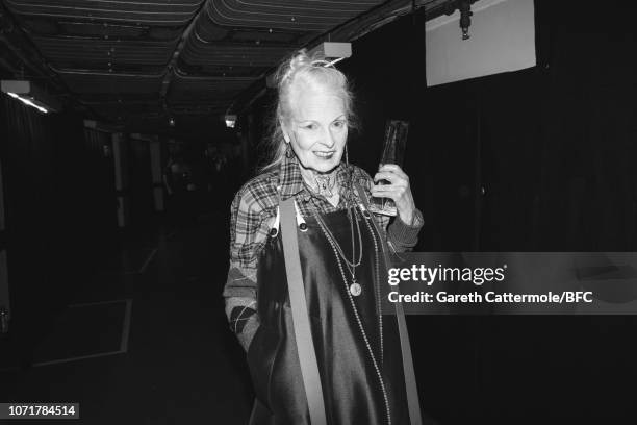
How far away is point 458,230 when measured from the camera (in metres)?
2.66

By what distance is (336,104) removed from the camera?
1.30 metres

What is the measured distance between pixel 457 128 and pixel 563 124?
2.10 ft

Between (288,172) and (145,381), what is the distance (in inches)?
126

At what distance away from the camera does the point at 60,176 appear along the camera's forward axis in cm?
643

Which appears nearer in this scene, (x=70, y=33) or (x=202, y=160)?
(x=70, y=33)

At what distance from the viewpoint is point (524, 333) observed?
2322 millimetres

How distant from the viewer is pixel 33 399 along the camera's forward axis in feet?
11.8

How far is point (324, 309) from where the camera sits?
1.25 m

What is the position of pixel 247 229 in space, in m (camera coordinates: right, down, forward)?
(-0.20, 0.05, 1.31)

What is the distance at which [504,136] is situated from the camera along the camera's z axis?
2371 mm

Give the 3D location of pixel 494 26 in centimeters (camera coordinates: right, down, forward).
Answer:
(98, -103, 257)

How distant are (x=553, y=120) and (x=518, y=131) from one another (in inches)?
7.9

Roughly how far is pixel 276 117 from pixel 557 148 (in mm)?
1375

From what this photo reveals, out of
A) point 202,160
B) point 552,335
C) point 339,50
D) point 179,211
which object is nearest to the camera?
point 552,335

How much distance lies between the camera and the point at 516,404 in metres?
2.36

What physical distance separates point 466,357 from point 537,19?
1825 mm

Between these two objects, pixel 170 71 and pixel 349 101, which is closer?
pixel 349 101

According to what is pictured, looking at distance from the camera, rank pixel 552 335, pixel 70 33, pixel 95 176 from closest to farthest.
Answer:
pixel 552 335 < pixel 70 33 < pixel 95 176

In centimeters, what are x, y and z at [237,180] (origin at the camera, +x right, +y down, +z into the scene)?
(-303, -119, 1738)

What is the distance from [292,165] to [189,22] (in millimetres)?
2936

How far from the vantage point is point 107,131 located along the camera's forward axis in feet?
34.9

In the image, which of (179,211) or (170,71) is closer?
(170,71)
